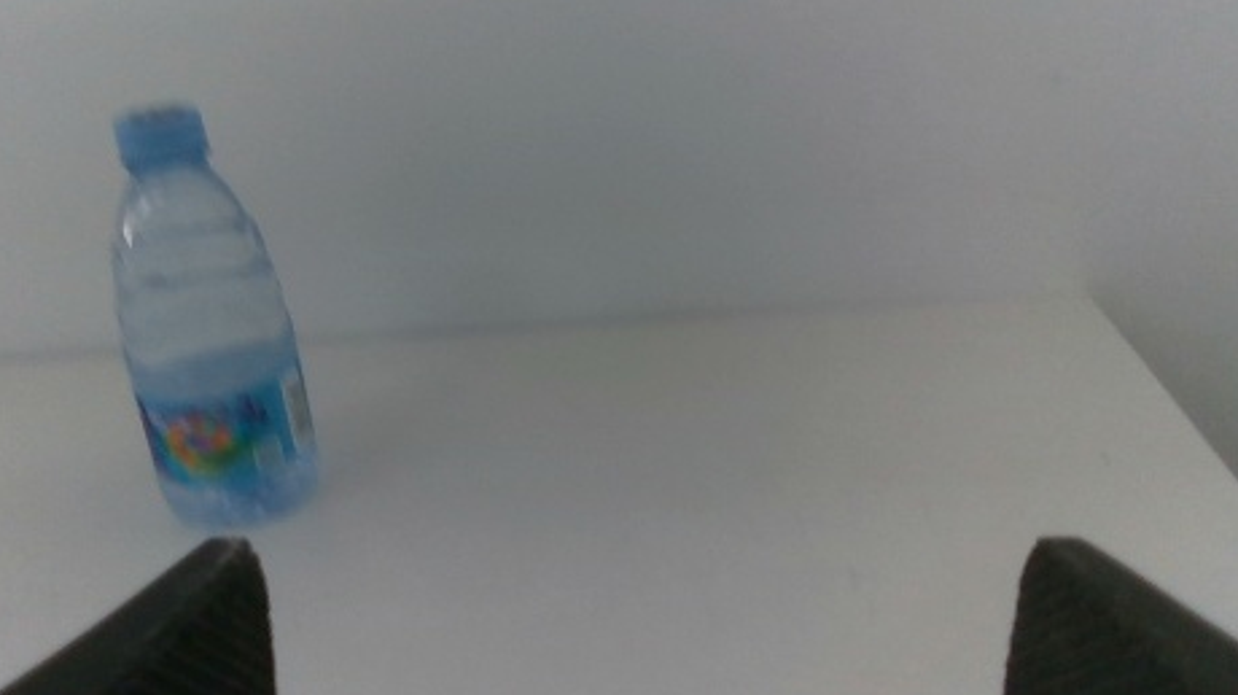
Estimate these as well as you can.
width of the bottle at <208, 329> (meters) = 0.06
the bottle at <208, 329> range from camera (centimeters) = 48
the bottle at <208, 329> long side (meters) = 0.17
